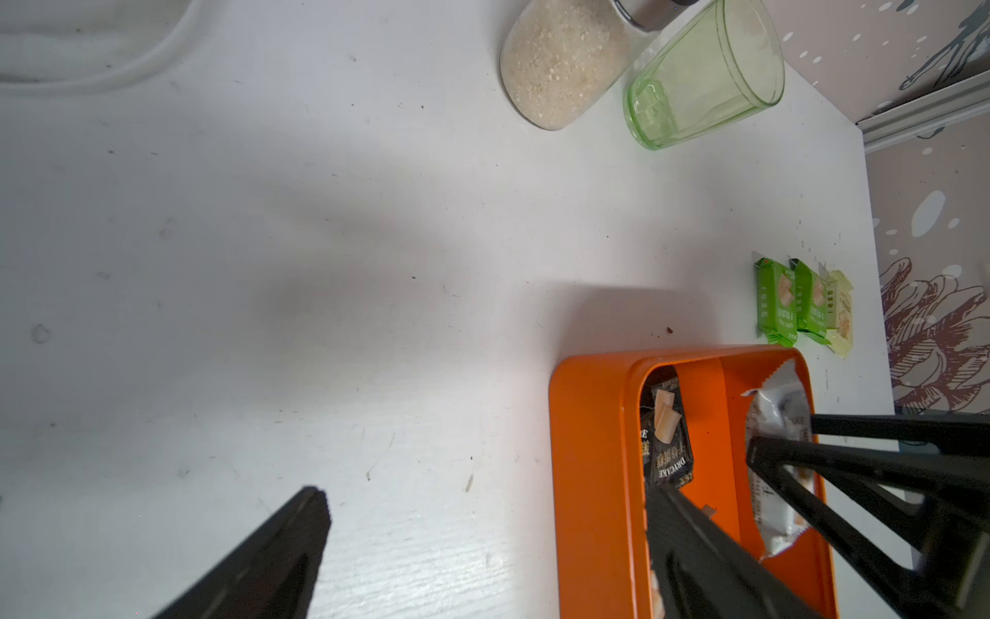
The distance from the gripper fingertips to the white cookie packet at pixel (776,423) is what?
A: 0.074 meters
B: 0.183 meters
C: 0.116 meters
D: 0.289 meters
Answer: B
